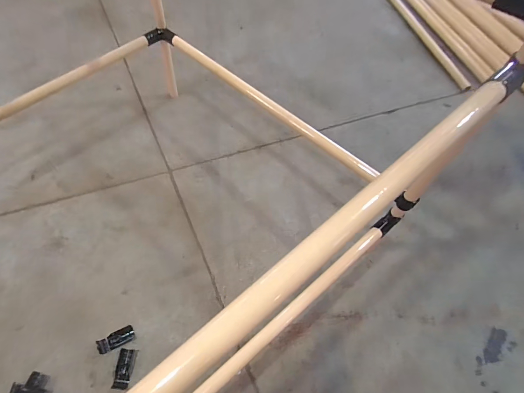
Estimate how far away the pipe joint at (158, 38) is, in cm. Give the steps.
Edges: (144, 36), (175, 34)
Physical size ≈ 9.4 cm
Size in the image = √((175 - 144)² + (36 - 34)²) = 31 px
Focal length ≈ 310 px
Distance from the camera = focal length · physical size / size in the image = 310 · 9.4 / 31 = 94.0 cm
